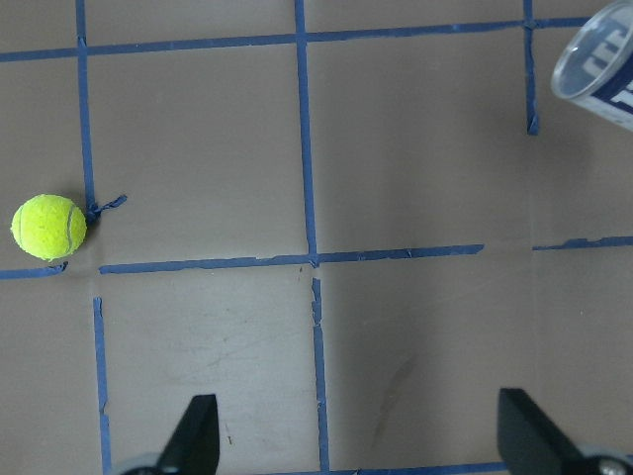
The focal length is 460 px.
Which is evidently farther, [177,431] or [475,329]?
[475,329]

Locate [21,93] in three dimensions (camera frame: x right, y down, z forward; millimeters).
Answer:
(-327, -156, 497)

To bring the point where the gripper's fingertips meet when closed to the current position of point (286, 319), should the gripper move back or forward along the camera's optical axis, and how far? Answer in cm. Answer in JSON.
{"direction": "forward", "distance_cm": 33.9}

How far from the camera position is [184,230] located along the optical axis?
499mm

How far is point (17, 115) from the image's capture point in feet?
1.634

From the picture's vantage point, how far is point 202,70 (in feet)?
1.623

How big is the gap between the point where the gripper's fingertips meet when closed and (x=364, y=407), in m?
0.364

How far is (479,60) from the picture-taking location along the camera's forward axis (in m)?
0.490

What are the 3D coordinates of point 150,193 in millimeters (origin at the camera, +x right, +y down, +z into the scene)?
(-185, -47, 498)

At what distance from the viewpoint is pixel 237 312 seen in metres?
0.500

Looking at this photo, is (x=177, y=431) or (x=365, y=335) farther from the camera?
(x=365, y=335)

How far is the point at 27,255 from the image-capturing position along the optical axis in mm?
500

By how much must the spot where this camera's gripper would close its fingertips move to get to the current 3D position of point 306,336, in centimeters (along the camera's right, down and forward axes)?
(-2.8, 5.1, 33.9)

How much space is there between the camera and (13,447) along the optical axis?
505mm

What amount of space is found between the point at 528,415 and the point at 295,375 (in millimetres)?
396

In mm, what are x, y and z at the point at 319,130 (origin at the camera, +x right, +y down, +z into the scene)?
(-1, -115, 495)

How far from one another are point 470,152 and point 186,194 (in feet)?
1.018

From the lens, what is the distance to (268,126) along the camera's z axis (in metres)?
0.495

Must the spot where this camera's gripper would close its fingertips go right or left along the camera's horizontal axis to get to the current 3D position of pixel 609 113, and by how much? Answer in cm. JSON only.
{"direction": "right", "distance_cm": 21.4}

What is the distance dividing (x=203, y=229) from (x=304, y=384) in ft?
0.663

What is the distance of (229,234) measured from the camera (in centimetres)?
49.8

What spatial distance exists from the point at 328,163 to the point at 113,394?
0.347 metres

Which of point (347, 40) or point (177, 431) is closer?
point (177, 431)

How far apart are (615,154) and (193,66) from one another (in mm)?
465

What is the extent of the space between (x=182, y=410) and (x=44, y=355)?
0.164m
